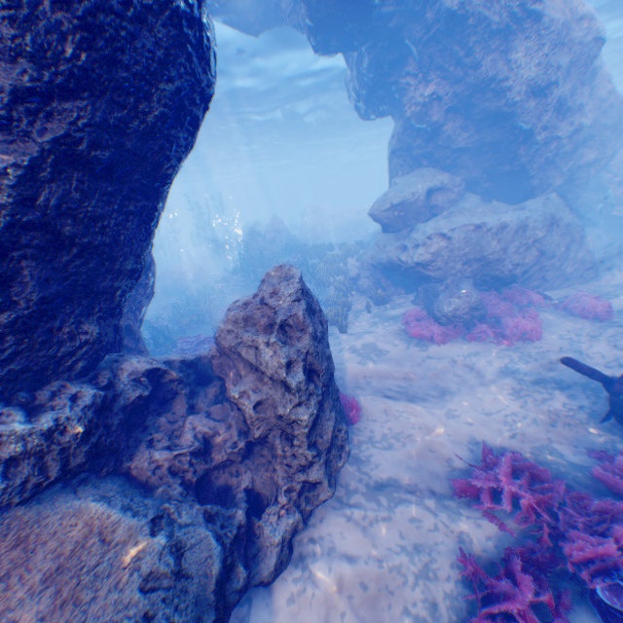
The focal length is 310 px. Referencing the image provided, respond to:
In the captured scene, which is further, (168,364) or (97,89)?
(168,364)

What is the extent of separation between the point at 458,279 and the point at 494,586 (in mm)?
9185

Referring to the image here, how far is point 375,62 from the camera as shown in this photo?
38.7 feet

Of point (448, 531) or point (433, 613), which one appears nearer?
point (433, 613)

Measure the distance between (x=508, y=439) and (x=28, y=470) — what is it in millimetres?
8034

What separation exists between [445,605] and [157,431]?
4.84 m

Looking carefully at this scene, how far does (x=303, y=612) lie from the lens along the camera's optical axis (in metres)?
4.24

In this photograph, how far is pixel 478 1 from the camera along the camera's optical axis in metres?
9.21

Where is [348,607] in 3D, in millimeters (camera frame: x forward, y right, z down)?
(4270, 500, 4063)

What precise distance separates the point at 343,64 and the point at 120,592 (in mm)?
24346

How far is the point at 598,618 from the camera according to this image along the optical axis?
3.95 meters

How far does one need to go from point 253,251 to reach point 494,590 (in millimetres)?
21476

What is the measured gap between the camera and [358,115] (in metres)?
14.3

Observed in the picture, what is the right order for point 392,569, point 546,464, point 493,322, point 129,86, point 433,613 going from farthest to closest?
1. point 493,322
2. point 546,464
3. point 392,569
4. point 433,613
5. point 129,86

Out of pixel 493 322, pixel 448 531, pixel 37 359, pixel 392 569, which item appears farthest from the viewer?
pixel 493 322

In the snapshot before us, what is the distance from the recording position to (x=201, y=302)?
699 inches

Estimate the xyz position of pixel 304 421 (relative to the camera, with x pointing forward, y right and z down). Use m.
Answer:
(4.69, -0.11, 1.65)

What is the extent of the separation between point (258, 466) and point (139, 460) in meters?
1.82

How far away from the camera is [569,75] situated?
10.5 metres

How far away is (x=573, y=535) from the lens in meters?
4.43

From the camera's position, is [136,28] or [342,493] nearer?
[136,28]

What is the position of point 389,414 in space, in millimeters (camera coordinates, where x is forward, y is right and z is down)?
(7664, 1928, 2527)

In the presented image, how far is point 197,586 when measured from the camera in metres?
3.38
